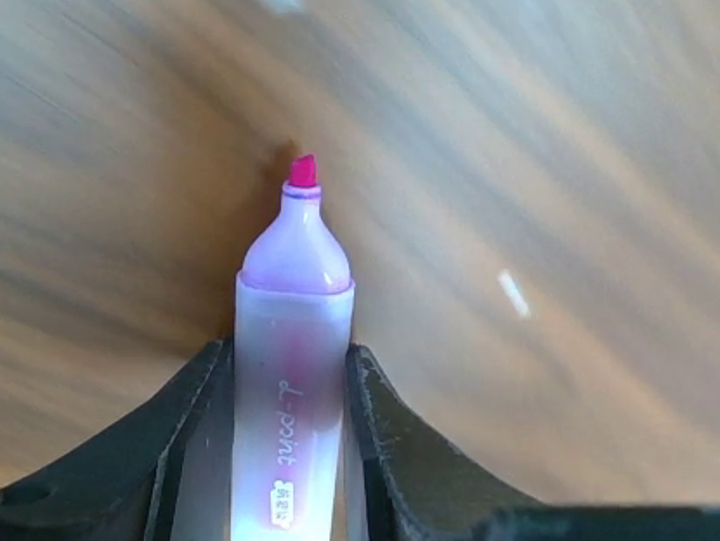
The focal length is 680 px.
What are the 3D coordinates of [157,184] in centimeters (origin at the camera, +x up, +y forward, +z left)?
(1.7, 13.1, 4.0)

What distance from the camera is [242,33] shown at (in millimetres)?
121

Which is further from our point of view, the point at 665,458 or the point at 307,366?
the point at 665,458

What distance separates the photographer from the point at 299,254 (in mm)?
128

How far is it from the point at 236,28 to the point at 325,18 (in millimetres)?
16

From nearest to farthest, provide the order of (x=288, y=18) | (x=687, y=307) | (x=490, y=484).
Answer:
1. (x=490, y=484)
2. (x=288, y=18)
3. (x=687, y=307)

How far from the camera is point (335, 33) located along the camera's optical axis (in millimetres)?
123

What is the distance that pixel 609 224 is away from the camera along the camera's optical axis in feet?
0.50

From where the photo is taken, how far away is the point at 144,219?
5.29 inches

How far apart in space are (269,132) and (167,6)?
0.03m

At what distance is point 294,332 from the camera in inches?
5.25

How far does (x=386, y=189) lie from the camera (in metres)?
0.14

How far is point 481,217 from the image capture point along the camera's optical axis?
0.480 feet

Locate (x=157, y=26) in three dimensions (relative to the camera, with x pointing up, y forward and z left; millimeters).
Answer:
(44, 118, 36)

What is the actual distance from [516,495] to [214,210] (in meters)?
0.08

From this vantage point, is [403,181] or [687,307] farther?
[687,307]

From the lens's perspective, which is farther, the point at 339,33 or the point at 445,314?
the point at 445,314

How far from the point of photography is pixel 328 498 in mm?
156

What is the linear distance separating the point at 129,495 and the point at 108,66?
0.267 ft

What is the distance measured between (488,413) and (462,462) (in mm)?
89

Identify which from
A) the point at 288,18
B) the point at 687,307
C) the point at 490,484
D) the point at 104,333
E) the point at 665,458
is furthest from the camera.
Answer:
the point at 665,458

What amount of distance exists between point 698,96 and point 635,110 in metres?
0.01

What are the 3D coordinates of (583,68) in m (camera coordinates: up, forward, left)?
(0.040, 0.134, -0.044)
